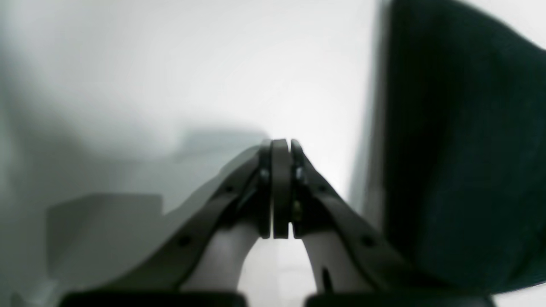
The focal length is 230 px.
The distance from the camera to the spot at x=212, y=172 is 128 mm.
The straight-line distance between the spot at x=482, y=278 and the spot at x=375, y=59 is 167 mm.
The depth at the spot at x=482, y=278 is 158 mm.
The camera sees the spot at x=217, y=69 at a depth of 127 mm.
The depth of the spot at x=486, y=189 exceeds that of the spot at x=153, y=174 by 33 mm.
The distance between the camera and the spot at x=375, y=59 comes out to 141 mm.
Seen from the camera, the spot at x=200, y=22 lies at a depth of 125 mm.
